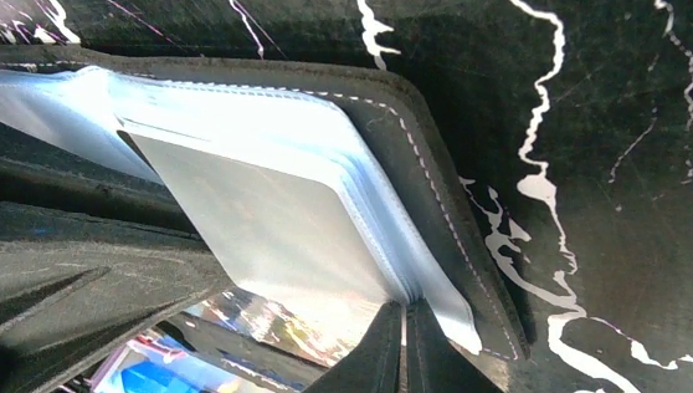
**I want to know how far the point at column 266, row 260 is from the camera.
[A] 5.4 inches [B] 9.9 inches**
A

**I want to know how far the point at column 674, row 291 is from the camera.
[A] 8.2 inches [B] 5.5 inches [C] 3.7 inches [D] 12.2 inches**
C

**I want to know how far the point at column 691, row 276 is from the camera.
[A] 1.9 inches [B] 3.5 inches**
B

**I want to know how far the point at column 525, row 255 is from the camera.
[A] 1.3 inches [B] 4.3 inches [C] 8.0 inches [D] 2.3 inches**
B

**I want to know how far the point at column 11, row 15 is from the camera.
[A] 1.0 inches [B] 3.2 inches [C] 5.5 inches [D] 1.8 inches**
C

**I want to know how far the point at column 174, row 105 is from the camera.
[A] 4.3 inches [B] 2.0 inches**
A

